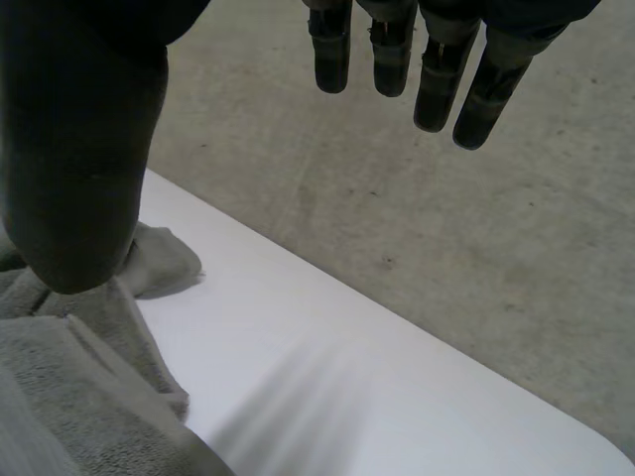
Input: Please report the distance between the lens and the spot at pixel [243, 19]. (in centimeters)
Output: 70.3
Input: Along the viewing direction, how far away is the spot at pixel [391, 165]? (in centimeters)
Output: 64.8
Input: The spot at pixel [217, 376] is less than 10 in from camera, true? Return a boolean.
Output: False
